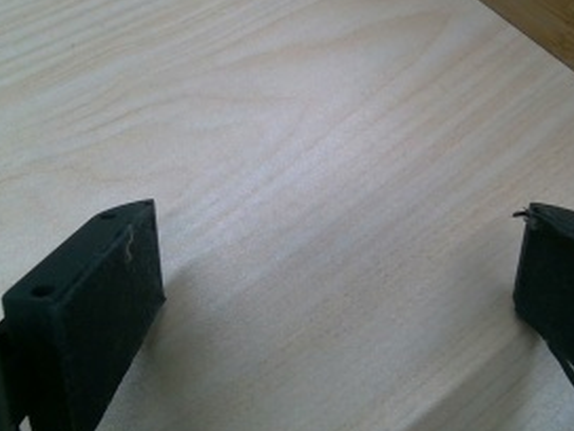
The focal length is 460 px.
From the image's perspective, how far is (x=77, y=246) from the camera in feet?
0.245

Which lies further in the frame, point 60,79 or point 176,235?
point 60,79

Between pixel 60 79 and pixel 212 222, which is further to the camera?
pixel 60 79

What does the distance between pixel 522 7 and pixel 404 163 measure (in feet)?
0.213

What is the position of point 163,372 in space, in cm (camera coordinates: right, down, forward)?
(-2.5, 3.2, 9.6)

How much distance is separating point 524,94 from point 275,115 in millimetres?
70

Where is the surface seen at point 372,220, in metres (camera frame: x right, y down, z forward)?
(0.021, 0.001, 0.110)

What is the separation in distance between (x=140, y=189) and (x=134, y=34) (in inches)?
2.23

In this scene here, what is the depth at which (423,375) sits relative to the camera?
0.093 m

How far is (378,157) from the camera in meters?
0.118

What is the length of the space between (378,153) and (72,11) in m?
0.110

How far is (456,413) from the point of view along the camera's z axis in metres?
0.090

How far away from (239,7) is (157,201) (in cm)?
7.3

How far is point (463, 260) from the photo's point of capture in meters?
0.104

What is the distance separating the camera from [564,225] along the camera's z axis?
3.03 inches

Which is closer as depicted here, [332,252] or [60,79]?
[332,252]

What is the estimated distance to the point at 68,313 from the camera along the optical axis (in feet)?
0.209

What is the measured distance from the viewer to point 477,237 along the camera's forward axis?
0.107 metres

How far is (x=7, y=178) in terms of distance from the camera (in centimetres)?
12.0

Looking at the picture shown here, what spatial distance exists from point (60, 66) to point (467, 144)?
0.392ft

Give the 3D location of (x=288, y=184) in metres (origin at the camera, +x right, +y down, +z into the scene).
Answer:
(0.000, -0.008, 0.115)
